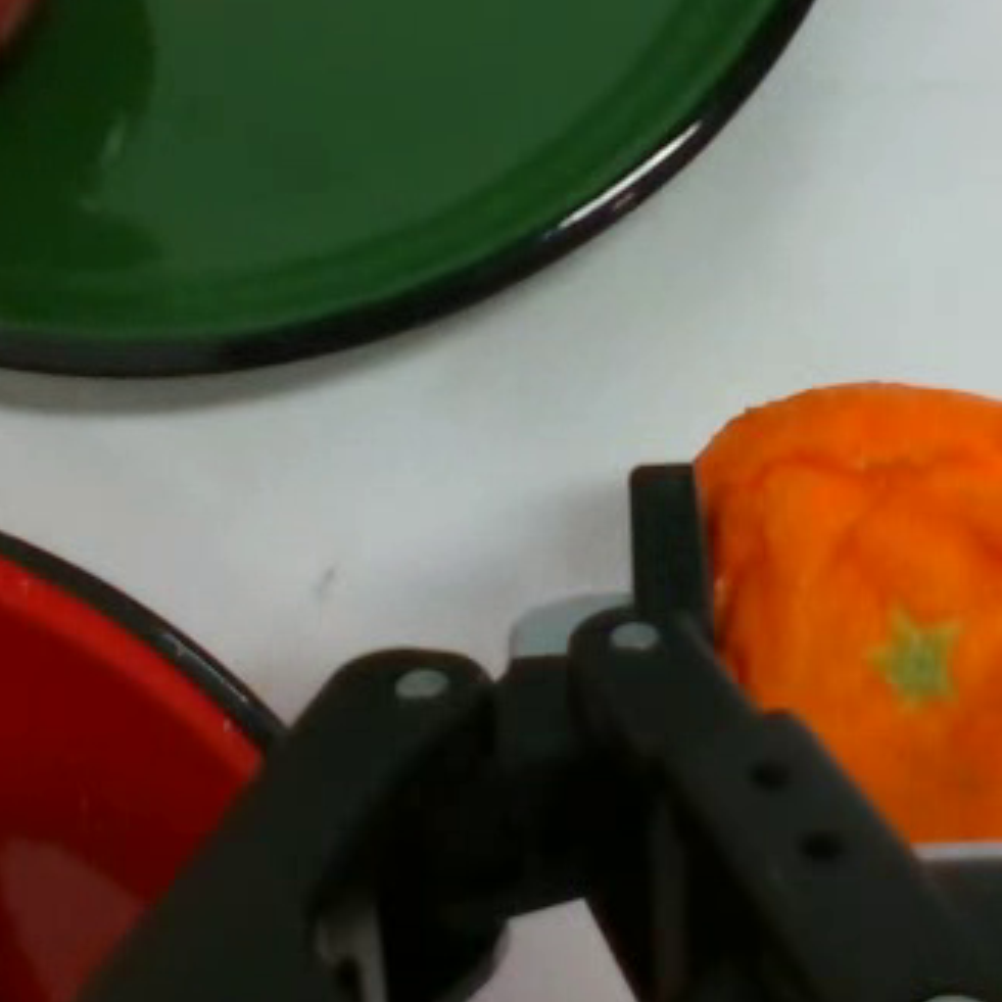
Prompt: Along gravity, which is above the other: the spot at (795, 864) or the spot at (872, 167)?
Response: spot at (795, 864)

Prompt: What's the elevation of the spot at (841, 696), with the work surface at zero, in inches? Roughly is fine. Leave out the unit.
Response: 4

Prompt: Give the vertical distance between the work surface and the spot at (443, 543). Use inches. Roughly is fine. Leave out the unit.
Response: 0

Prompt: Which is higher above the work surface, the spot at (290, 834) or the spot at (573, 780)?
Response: spot at (290, 834)

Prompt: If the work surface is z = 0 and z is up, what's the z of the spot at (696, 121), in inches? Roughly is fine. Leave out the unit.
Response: 1

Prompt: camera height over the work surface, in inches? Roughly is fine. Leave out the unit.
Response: 11

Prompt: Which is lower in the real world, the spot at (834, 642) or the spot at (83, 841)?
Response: spot at (83, 841)

